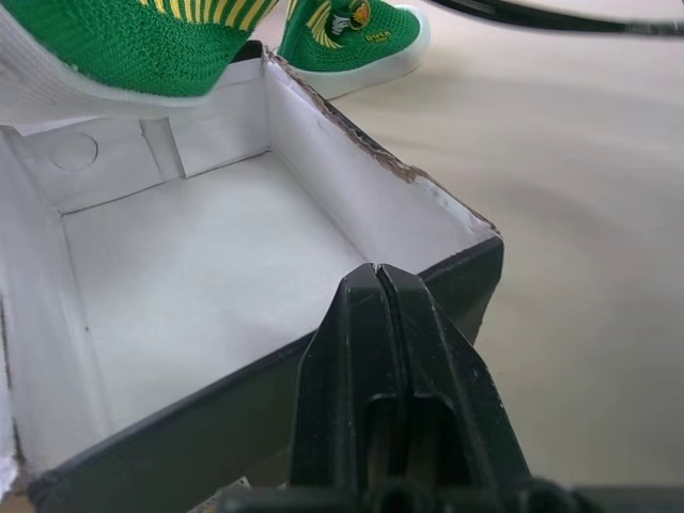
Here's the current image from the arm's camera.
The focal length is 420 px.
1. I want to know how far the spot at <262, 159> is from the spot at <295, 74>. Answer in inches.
2.3 inches
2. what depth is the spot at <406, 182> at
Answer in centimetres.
13.1 centimetres
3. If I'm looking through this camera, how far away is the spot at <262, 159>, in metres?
0.228 metres
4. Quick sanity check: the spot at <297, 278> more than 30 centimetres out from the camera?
No
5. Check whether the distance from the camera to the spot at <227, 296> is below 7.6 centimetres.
No
